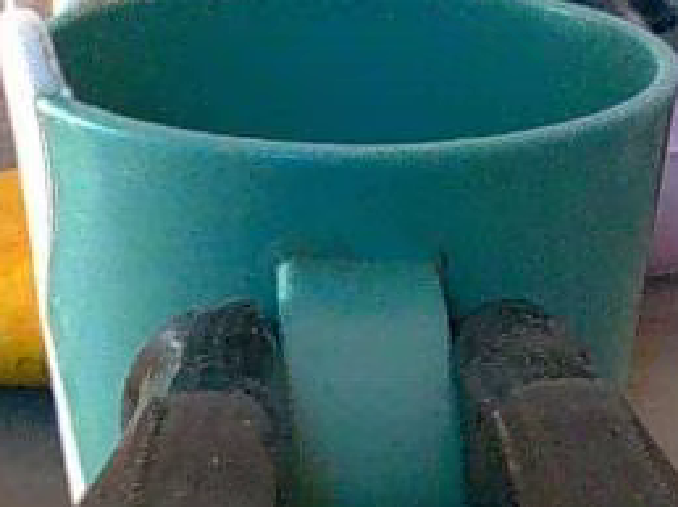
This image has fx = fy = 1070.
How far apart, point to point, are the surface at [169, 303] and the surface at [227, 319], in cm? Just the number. 1.5
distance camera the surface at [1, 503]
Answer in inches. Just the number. 12.0
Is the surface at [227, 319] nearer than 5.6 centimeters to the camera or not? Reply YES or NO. NO.
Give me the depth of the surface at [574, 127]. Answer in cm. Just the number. 10.1
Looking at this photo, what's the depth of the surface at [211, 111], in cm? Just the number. 16.7
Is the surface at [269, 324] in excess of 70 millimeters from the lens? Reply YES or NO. YES.
